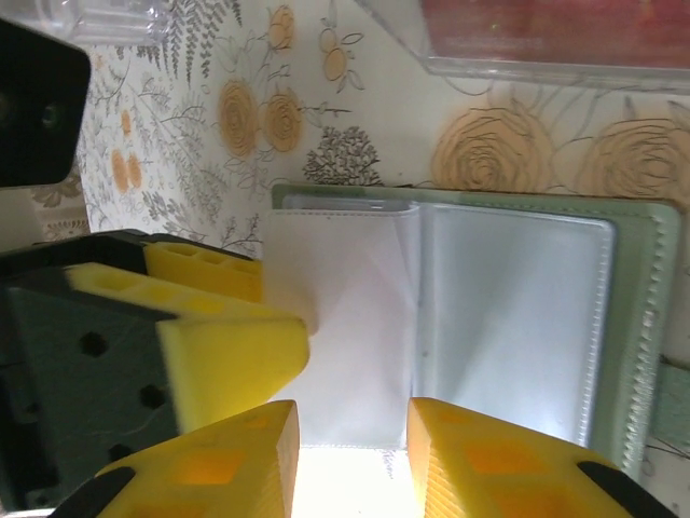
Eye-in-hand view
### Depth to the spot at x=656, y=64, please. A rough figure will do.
Roughly 9cm.

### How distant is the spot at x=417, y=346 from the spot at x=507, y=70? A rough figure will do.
Roughly 10cm.

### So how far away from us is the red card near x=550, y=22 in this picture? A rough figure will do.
Roughly 10cm.

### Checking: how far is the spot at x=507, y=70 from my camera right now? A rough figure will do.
Roughly 12cm.

